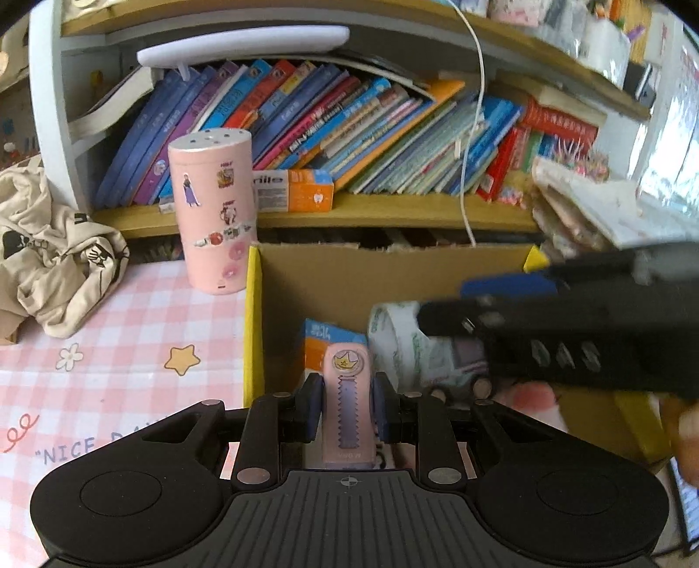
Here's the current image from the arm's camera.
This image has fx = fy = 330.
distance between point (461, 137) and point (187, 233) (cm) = 39.9
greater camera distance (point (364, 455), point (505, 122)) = point (505, 122)
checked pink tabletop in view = yep
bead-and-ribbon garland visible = nope
